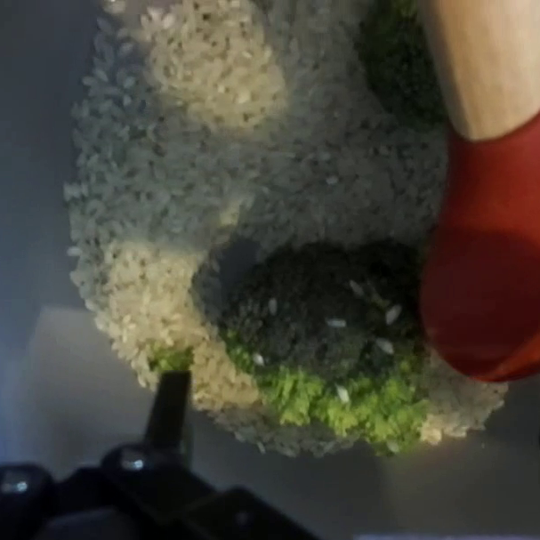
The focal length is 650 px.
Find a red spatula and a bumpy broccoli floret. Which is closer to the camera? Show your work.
Red spatula: at (537, 278), depth ≈ 14.5 cm
Bumpy broccoli floret: at (320, 327), depth ≈ 17.5 cm
Depths: 14.5 < 17.5
Answer: red spatula
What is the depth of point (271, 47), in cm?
17.3
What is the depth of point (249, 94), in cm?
17.6
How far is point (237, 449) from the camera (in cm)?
21.5
